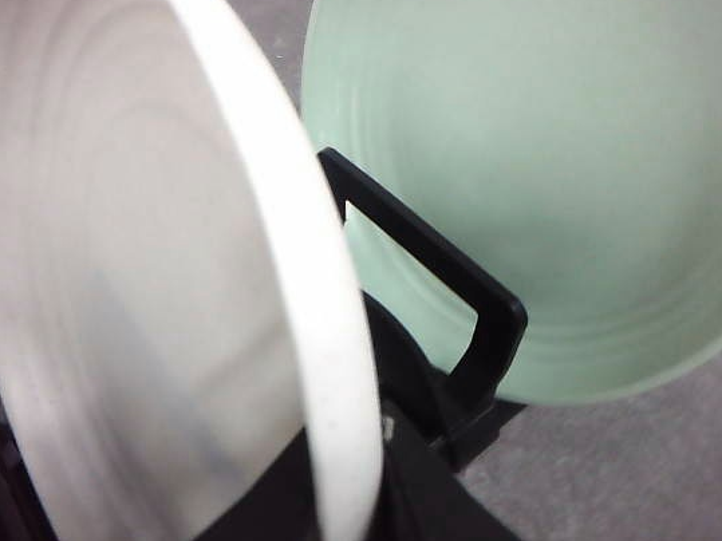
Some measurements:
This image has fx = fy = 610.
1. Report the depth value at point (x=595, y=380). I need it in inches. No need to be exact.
8 in
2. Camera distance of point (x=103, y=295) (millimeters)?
202 mm
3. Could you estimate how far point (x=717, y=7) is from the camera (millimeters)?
177 mm
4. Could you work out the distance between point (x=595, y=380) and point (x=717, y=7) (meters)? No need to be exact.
0.12 m
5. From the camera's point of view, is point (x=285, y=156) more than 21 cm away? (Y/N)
N
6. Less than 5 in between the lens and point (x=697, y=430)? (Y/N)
N
